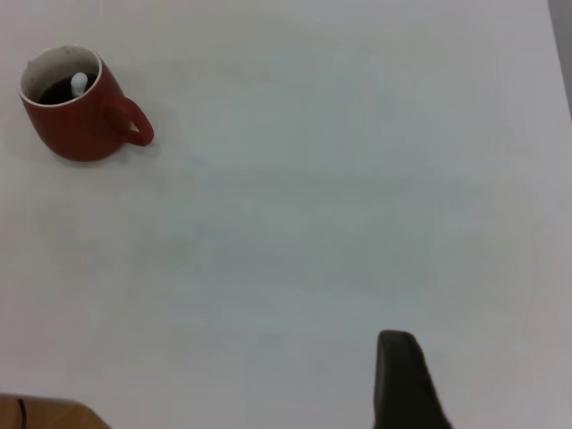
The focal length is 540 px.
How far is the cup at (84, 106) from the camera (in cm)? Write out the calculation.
Real size ≈ 9.6 cm
Opposite edges: (42, 139), (116, 81)
Size in the image = √((116 - 42)² + (139 - 81)²) = 94 px
Distance from the camera = focal length · real size / size in the image = 540 · 9.6 / 94 = 55.1 cm
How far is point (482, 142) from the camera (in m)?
0.58
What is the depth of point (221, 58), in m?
0.64
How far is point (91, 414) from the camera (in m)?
0.46
